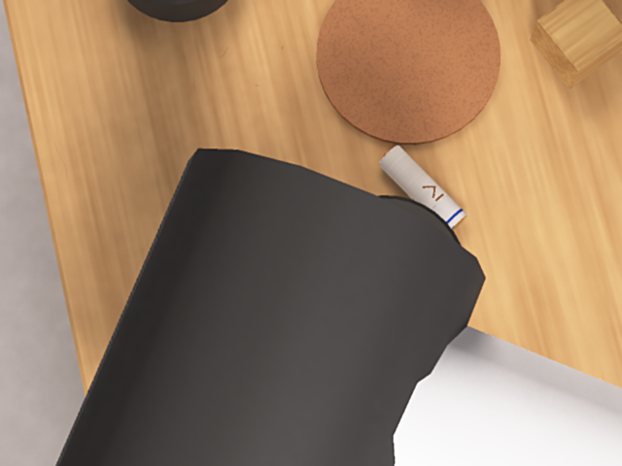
Q1. Which is further into the scene, the spot at (226, 220) or the coaster at pixel (408, 66)?
A1. The coaster at pixel (408, 66).

Q2. How far from the camera would you say the block at pixel (578, 38) is?
A2. Approximately 90.8 cm.

Q3. Between the spot at (612, 464) and the battery at pixel (421, 185), which is nearer the lens?
A3. The spot at (612, 464).

Q4. The spot at (337, 8) or the spot at (247, 435): which one is nearer the camera?
A4. The spot at (247, 435).

Q5. Range to the spot at (438, 71)?
A5. Approximately 93.5 cm.

